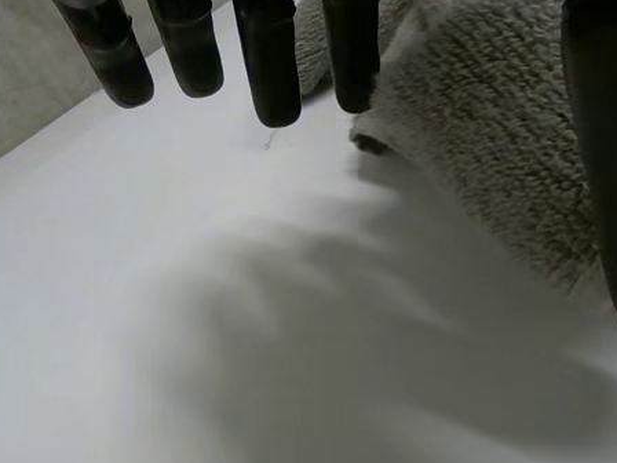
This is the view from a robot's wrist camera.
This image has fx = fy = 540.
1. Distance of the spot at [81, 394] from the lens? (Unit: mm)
~324 mm
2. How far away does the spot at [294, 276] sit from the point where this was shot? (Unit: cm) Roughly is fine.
~35 cm
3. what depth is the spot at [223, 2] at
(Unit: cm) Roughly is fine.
~76 cm
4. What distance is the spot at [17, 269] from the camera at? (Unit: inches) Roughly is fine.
~17 in
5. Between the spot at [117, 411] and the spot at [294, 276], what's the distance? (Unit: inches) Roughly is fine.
~5 in
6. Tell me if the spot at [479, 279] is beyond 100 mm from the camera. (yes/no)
yes
